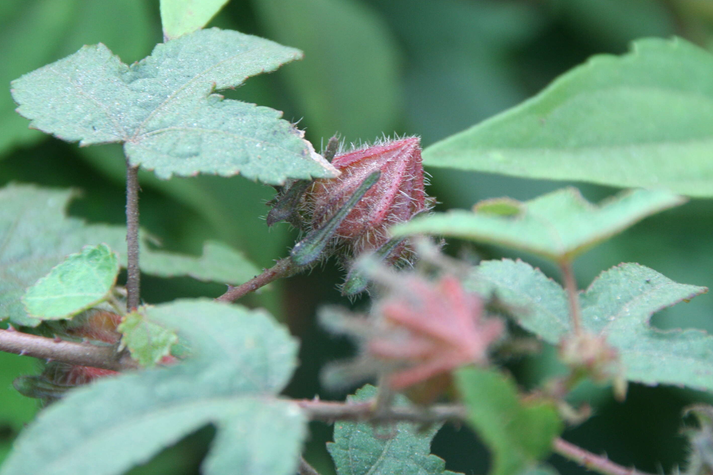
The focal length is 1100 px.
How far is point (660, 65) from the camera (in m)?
0.204
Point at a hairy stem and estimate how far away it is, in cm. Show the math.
Pixel: (132, 236)
Endpoints: (127, 158), (134, 309)
Apparent size = √((134 − 127)² + (309 − 158)²) = 151 px
True size ≈ 2.3 cm
Distance = focal length × true size / apparent size = 1100 × 2.3 / 151 = 16.8 cm
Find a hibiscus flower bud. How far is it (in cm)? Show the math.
Pixel: (375, 201)
Endpoints: (311, 230), (421, 154)
Apparent size = √((421 − 311)² + (230 − 154)²) = 134 px
True size ≈ 2.1 cm
Distance = focal length × true size / apparent size = 1100 × 2.1 / 134 = 17.2 cm
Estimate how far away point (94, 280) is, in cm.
15.7
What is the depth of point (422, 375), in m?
0.128
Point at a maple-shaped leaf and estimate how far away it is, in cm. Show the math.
Pixel: (174, 108)
Endpoints: (15, 82), (336, 171)
Apparent size = √((336 − 15)² + (171 − 82)²) = 333 px
True size ≈ 5.0 cm
Distance = focal length × true size / apparent size = 1100 × 5.0 / 333 = 16.5 cm
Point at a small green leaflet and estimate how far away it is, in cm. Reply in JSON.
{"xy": [642, 129], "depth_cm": 19.3}
